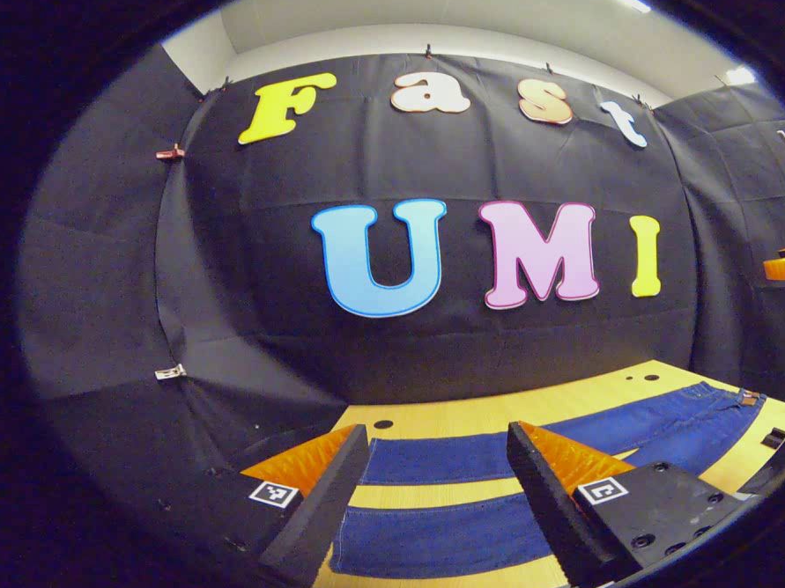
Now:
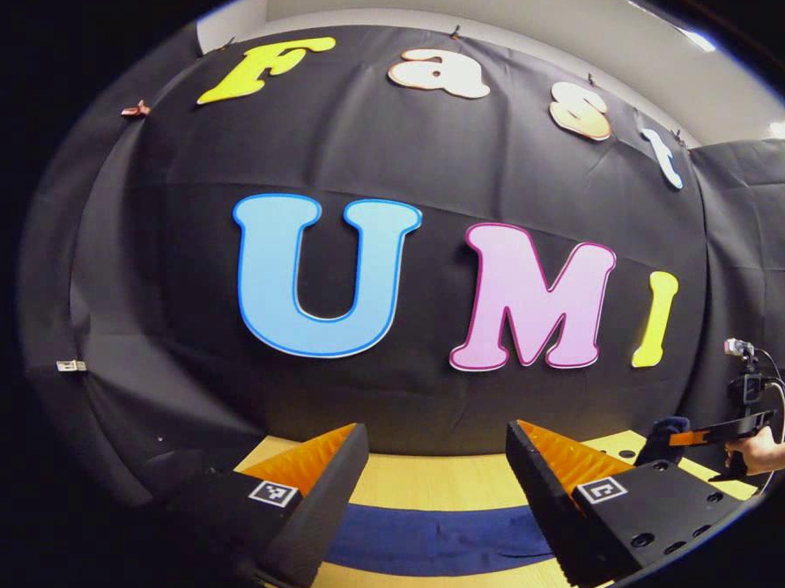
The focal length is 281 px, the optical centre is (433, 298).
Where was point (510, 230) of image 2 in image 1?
[509, 204]
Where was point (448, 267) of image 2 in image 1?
[470, 237]
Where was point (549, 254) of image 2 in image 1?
[541, 216]
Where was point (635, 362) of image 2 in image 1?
[635, 292]
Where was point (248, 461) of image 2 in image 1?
[341, 419]
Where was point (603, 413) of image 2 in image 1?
[621, 340]
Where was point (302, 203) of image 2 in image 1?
[363, 210]
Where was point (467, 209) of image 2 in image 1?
[476, 195]
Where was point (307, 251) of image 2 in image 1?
[373, 242]
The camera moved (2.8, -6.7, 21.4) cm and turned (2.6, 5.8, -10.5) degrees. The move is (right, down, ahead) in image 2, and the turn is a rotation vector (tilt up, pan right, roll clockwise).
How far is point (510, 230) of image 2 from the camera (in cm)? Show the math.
Match in image 1: (509, 204)
Lens distortion: too large to triangulate
Depth ~ 49.2 cm
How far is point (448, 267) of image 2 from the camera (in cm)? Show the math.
Match in image 1: (470, 237)
Lens distortion: too large to triangulate
Depth ~ 48.4 cm
